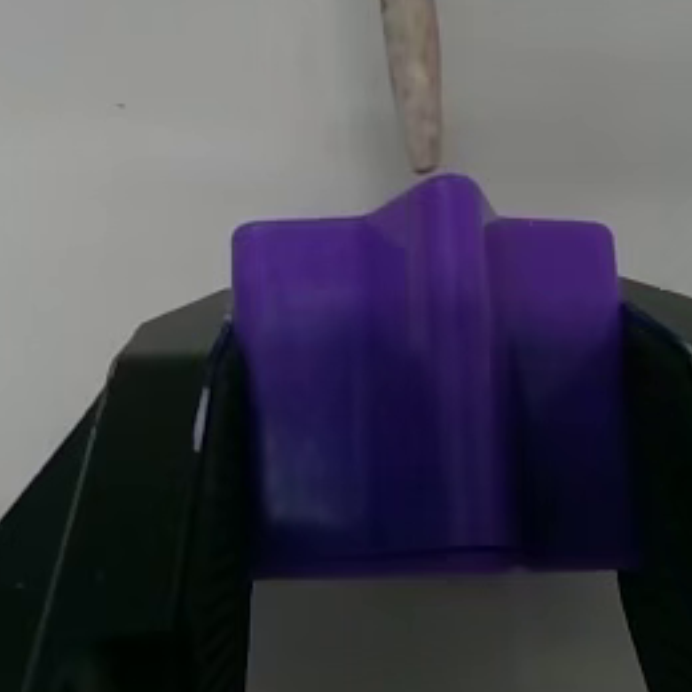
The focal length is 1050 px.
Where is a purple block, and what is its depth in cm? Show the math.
Position in the image: (429, 339)
Opposite edges: (421, 185), (439, 571)
Span in pixels = √((439 - 421)² + (571 - 185)²) = 386 px
Real span ≈ 2.8 cm
Depth = focal length × real span / span in pixels = 1050 × 2.8 / 386 = 7.6 cm
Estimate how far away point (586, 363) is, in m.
0.081
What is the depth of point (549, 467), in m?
0.078
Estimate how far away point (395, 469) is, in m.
0.075
